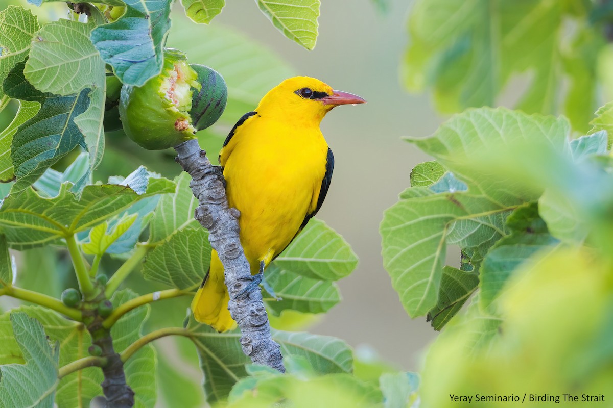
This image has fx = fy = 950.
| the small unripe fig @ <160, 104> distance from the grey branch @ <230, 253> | 12.5 cm |
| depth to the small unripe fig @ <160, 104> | 62.7 cm |
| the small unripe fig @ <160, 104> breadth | 5.6 cm |
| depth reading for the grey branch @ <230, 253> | 68.6 cm |
